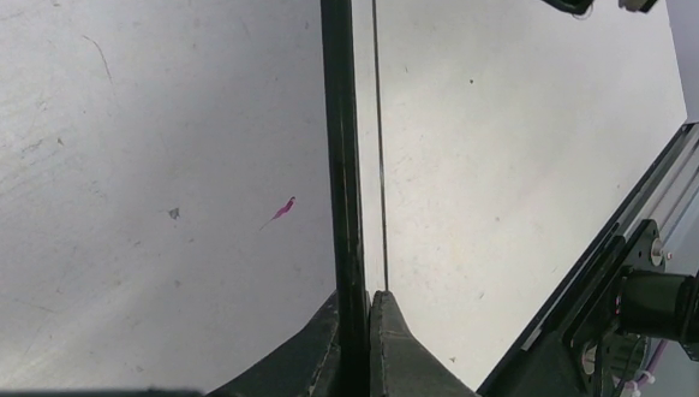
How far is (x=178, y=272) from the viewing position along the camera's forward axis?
0.237 metres

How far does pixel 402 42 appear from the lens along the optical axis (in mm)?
323

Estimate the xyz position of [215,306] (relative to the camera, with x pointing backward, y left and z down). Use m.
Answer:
(-0.248, 0.063, 0.051)

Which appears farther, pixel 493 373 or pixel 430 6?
pixel 493 373

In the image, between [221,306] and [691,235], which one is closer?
[221,306]

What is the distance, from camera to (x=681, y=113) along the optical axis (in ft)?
1.925

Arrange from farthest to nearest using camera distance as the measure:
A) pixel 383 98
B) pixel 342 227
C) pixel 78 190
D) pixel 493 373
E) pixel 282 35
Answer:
1. pixel 493 373
2. pixel 383 98
3. pixel 282 35
4. pixel 78 190
5. pixel 342 227

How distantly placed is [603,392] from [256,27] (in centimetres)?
44.0

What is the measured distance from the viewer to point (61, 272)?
8.27 inches

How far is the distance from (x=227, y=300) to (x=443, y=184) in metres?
0.163

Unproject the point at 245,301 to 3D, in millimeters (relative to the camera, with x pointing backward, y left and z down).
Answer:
(-257, 51, 51)

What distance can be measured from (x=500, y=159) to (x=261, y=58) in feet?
0.645

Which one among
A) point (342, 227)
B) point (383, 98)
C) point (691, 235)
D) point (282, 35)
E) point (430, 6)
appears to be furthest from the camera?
point (691, 235)

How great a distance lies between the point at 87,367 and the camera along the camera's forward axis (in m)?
0.214

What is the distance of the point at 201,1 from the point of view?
0.248m

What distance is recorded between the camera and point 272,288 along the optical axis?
26.6 cm

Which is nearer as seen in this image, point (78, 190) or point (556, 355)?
point (78, 190)

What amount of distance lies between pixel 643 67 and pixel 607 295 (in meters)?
0.239

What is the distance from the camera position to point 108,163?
8.74 inches

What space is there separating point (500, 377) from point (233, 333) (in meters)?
0.228

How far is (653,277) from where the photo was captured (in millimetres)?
457

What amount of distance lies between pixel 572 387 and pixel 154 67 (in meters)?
0.417

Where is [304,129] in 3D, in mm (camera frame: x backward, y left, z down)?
(-280, 23, -36)
